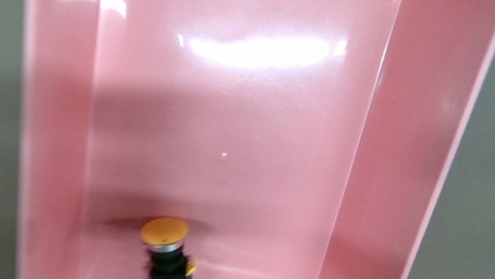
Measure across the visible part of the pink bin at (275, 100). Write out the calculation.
Physical size ≈ 24.2 cm
Edge pixels: (23, 172), (441, 185)
Apparent size = √((441 - 23)² + (185 - 172)²) = 418 px
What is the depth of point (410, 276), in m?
0.346
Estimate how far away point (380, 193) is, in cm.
26.2
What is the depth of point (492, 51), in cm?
18.7
